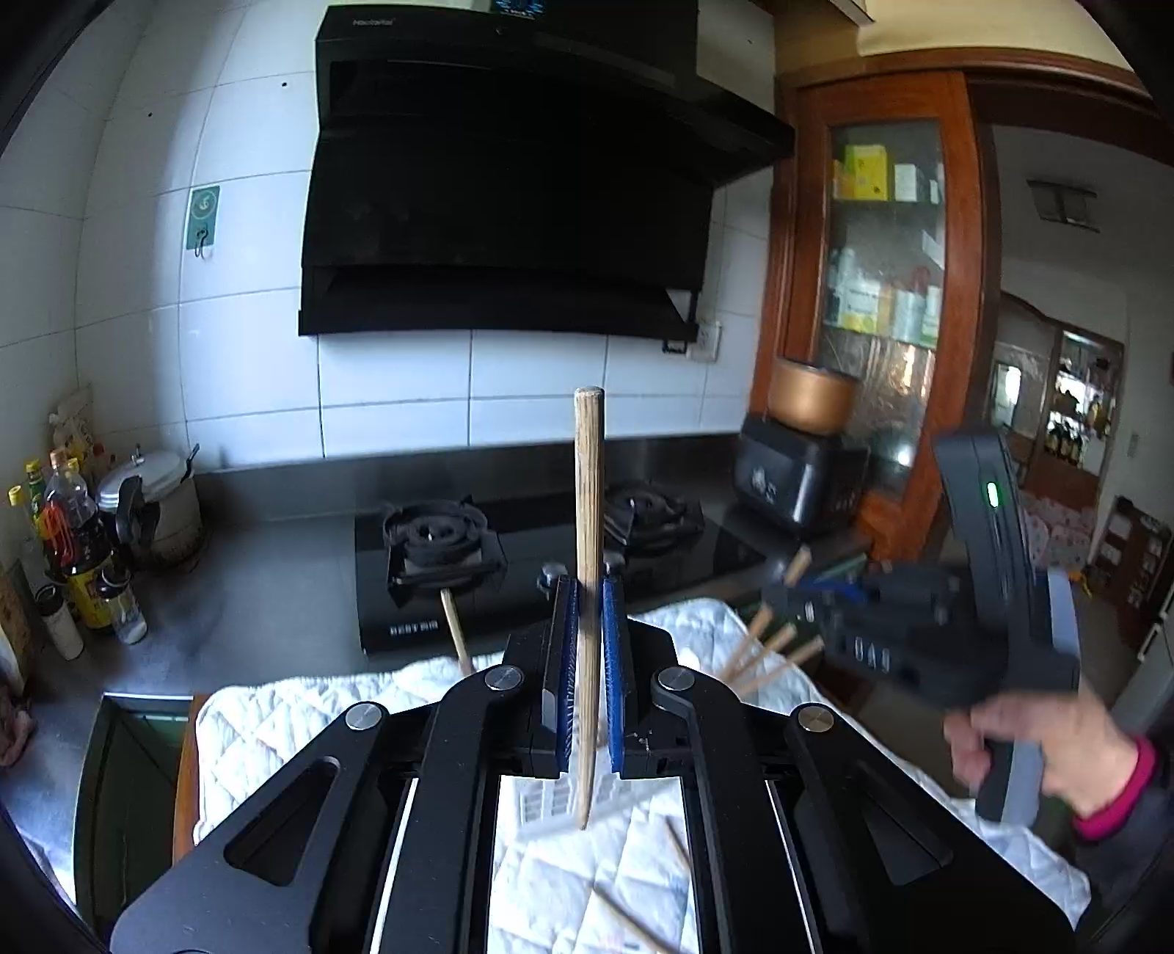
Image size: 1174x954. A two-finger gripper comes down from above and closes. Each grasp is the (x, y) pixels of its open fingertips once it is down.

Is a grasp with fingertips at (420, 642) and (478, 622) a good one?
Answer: Yes

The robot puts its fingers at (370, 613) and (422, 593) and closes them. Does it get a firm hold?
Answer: No

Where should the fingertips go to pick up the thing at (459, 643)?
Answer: [[435, 644], [473, 632]]

